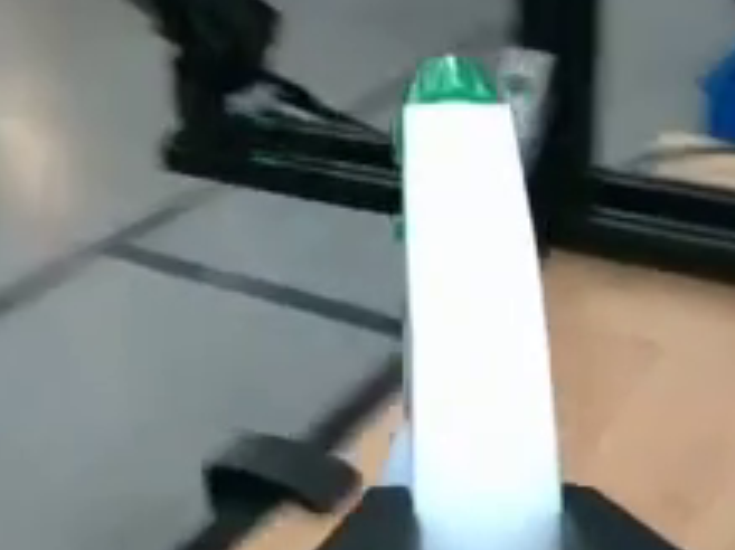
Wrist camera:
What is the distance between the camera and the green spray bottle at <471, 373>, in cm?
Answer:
11.2 cm
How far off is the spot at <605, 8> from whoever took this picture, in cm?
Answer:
53.8 cm
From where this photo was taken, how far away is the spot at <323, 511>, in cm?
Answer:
41.1 cm
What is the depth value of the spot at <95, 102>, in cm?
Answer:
352.1 cm
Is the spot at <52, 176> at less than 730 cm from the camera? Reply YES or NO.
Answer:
YES
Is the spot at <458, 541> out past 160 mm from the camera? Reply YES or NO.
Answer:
NO
